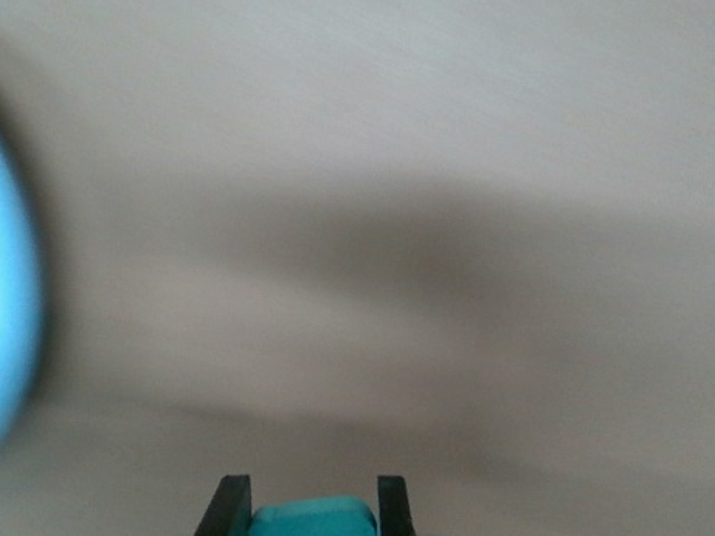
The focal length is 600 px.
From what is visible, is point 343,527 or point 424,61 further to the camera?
point 424,61

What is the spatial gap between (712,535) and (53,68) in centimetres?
28.2

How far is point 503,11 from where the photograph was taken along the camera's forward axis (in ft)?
0.61

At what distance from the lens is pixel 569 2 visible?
18.3 centimetres

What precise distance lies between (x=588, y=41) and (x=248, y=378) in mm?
159

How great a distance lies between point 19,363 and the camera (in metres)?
0.21

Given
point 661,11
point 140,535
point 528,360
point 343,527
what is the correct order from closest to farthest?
point 343,527
point 661,11
point 528,360
point 140,535

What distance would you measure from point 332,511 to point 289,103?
12.6 centimetres

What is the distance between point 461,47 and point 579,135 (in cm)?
4.6

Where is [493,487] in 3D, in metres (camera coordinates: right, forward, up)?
(0.050, 0.218, -0.080)

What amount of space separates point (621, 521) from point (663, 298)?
84 mm

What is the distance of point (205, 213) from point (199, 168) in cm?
1.5

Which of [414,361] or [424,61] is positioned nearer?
[424,61]

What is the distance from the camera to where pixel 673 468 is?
211mm

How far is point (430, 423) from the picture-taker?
215 mm

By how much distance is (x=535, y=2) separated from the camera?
18.4 centimetres

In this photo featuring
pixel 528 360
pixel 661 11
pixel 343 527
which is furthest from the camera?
pixel 528 360

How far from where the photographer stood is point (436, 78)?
0.627ft

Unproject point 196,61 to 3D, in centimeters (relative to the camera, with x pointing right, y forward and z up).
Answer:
(-5.3, 19.6, 6.7)

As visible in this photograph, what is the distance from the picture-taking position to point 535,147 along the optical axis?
0.19 m

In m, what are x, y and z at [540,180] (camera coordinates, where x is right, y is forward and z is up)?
(0.059, 0.195, 0.028)

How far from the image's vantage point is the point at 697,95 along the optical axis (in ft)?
0.61

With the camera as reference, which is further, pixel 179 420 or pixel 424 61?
pixel 179 420
